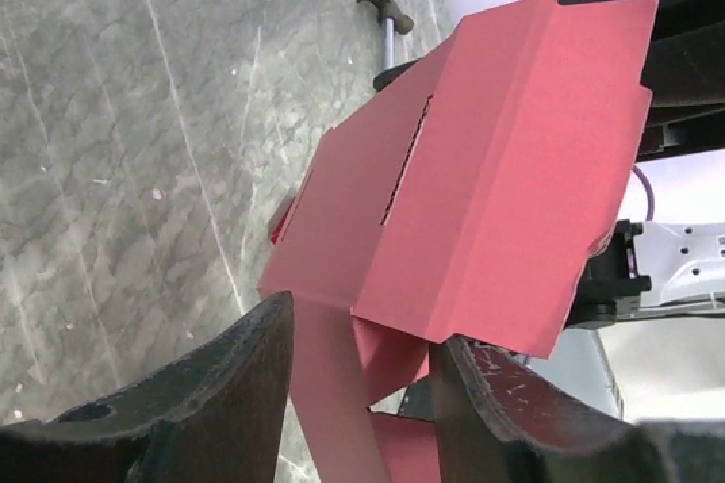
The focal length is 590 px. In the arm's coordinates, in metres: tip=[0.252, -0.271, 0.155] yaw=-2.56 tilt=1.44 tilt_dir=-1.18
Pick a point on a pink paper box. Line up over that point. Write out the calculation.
Pink paper box: at (451, 219)
Where the gripper would land: (360, 304)
Offset right in the image ≈ -0.003 m
Offset up in the image ≈ 0.015 m
Image right, in the arm's axes = (cos(yaw), sin(yaw)) = (cos(-2.56), sin(-2.56)) = (-0.836, -0.549)
Image up, in the arm's axes = (-sin(yaw), cos(yaw)) = (0.549, -0.836)
Move = offset right × image right + offset up × image up = -0.003 × (-0.836, -0.549) + 0.015 × (0.549, -0.836) = (0.011, -0.011) m
New position = tip + move = (0.252, -0.271) + (0.011, -0.011) = (0.263, -0.282) m
Length of the move = √(0.011² + (-0.011)²) = 0.016 m
Lined up before moving (within 0.02 m)? 0.016 < 0.02, so yes
